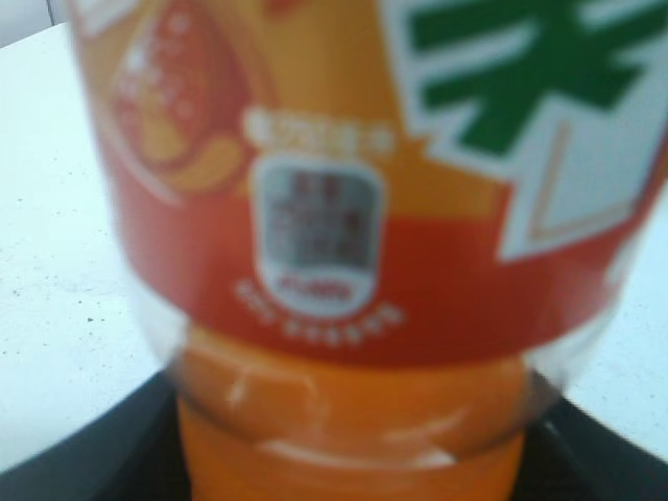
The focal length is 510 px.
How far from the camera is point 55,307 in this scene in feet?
0.670

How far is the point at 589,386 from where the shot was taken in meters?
0.183

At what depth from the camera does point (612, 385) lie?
0.600 feet

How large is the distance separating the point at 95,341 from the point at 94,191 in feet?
0.360

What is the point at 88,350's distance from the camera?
187 mm

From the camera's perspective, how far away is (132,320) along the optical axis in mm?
199

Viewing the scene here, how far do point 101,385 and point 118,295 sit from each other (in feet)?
0.145

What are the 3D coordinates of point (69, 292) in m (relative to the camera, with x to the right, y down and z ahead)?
(-0.108, 0.024, 0.211)

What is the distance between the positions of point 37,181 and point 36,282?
0.285 ft

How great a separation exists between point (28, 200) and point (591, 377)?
0.268 m

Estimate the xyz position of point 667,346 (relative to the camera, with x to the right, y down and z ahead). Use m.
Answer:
(0.128, 0.043, 0.200)

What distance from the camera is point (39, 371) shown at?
180 mm

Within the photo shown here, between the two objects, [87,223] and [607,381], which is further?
[87,223]

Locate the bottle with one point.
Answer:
(344,209)

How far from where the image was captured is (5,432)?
16.1 cm

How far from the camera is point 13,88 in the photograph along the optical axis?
1.215 feet

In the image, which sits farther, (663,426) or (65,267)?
(65,267)
